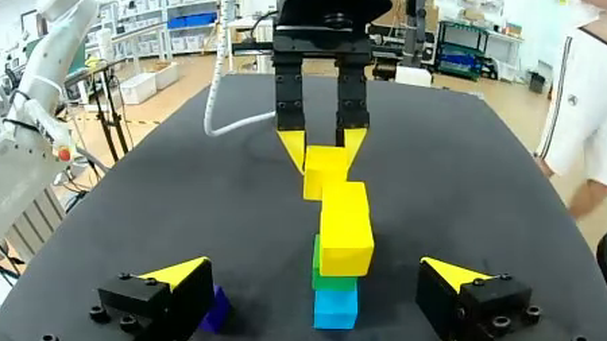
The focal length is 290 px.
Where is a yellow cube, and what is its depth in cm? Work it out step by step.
Location: (324, 159)
Opposite edges: (305, 173), (345, 173)
Size in the image = 345 − 305 = 40 px
Actual size ≈ 3.0 cm
Distance from the camera = focal length × actual size ÷ size in the image = 290 × 3.0 ÷ 40 = 21.8 cm
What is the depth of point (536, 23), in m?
3.352
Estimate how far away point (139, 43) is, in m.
4.013
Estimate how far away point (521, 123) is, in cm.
245.6
